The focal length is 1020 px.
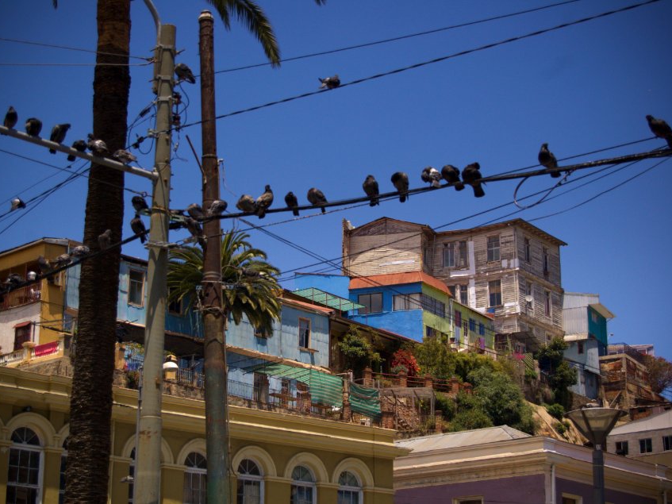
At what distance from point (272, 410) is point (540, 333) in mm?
46485

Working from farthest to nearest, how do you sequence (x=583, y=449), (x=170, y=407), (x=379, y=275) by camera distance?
(x=379, y=275) > (x=583, y=449) > (x=170, y=407)

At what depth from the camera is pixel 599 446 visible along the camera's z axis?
16.7 meters

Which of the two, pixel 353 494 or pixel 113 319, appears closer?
pixel 113 319

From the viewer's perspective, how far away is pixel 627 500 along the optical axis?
31.9 m

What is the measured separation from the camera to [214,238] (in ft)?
51.5

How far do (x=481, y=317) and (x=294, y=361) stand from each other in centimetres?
2333

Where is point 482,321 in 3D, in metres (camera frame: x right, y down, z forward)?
(9.72, 4.57, 67.70)

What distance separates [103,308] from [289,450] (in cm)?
1134

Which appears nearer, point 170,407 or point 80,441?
point 80,441

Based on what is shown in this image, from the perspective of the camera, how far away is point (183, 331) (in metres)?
41.5

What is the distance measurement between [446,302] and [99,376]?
49.8 metres

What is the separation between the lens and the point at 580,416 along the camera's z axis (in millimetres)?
16869

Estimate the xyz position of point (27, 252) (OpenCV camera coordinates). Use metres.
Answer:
(-11.63, 0.03, 38.28)

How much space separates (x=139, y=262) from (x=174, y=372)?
14.4 m

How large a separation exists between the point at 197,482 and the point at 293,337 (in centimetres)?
2385

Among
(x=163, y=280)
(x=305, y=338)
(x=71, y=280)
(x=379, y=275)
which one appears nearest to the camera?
(x=163, y=280)

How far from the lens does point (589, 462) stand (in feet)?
97.1

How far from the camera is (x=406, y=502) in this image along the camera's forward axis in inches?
1207

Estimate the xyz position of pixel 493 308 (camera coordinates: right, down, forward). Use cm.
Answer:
(1083, 389, 7053)

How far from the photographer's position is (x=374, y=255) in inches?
2698

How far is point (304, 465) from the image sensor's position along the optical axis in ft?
86.3

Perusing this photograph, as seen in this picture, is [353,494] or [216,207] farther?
[353,494]
